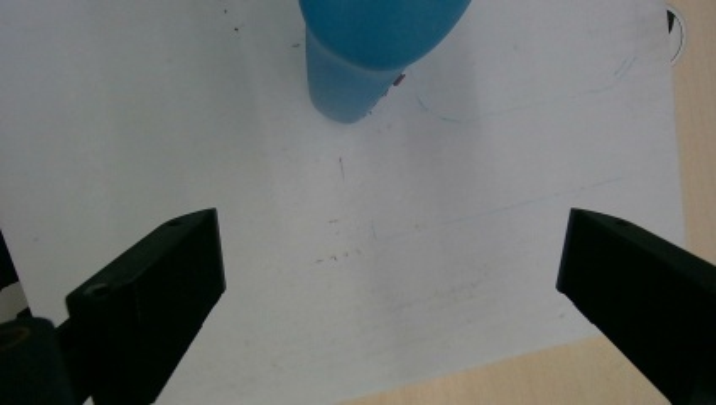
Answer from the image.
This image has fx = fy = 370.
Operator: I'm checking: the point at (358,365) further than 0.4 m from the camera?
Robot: No.
